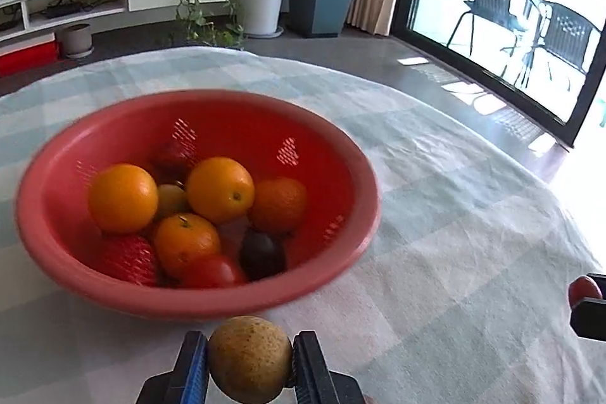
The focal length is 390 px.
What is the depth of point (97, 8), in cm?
156.2
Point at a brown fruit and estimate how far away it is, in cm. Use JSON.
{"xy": [249, 359], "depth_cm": 10.8}
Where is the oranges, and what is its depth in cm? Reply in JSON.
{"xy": [220, 190], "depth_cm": 20.7}
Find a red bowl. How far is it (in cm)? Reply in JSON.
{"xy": [344, 193], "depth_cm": 21.2}
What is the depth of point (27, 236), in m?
0.15
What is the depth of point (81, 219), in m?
0.22
